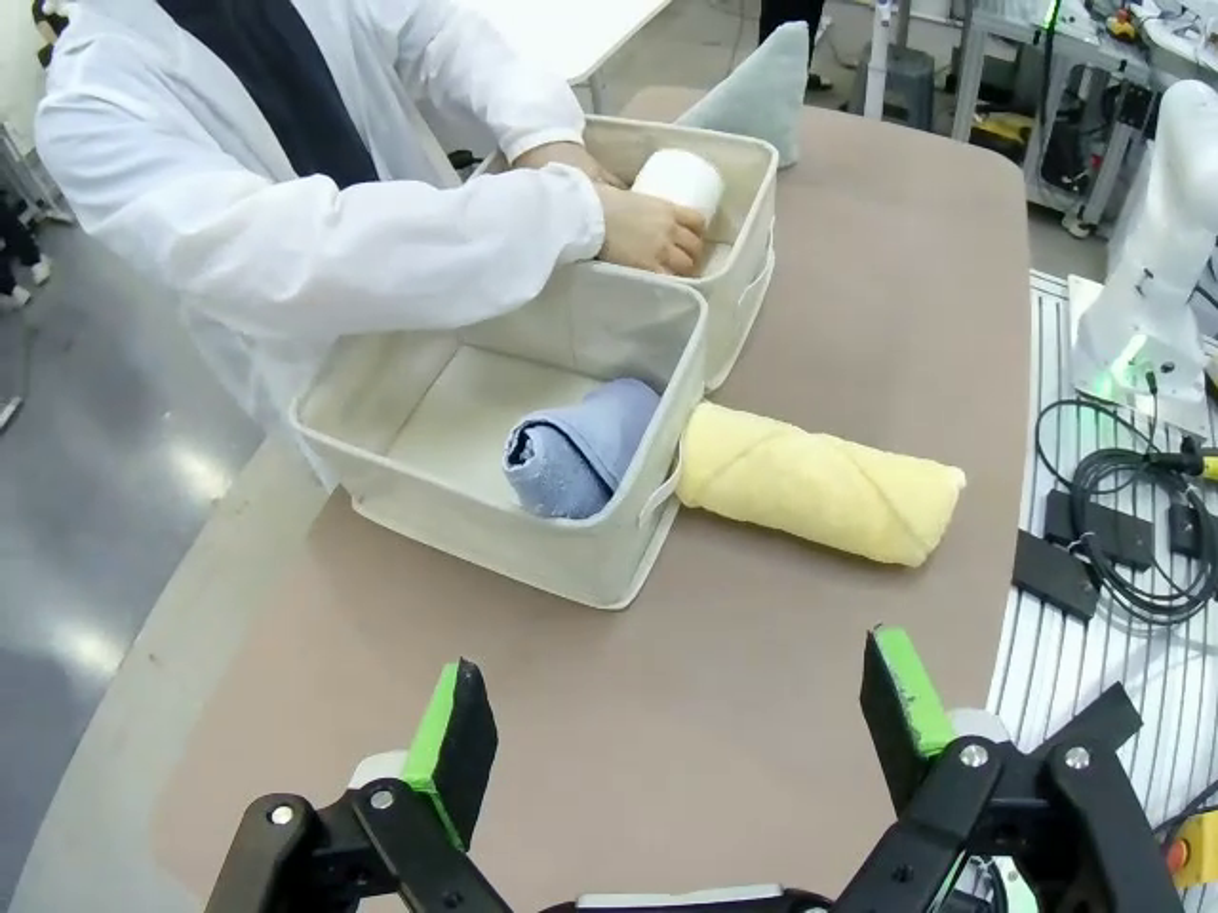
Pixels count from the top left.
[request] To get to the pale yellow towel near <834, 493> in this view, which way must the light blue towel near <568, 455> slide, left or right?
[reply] right
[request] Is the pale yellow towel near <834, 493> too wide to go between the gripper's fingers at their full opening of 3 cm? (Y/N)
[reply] Y
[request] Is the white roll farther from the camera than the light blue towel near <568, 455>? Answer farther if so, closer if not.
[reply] farther
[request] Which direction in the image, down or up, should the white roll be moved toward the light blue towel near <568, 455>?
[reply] down
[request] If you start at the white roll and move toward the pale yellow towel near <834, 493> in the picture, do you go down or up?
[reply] down
